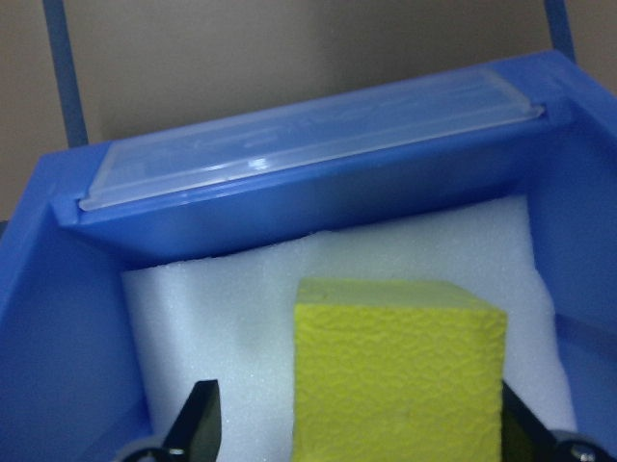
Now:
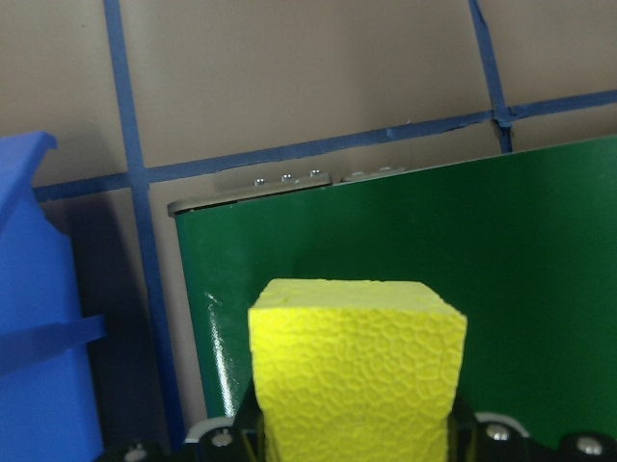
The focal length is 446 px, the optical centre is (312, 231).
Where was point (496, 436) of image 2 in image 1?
on the gripper
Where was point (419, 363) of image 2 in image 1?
moved
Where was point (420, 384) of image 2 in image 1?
moved
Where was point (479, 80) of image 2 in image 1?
out of view
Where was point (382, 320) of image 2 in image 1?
moved
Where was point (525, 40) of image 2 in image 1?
out of view
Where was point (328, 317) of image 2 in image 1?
moved
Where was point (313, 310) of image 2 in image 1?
moved
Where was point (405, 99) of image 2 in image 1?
out of view
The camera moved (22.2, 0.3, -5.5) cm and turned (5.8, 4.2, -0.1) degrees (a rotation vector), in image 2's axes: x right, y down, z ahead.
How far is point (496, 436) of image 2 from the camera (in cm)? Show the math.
Match in image 1: it moves with the camera, so can't triangulate
Depth by eye ≈ 11.1 cm
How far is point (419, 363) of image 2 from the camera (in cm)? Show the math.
Match in image 1: it moved, so can't triangulate
Depth by eye ≈ 12.7 cm
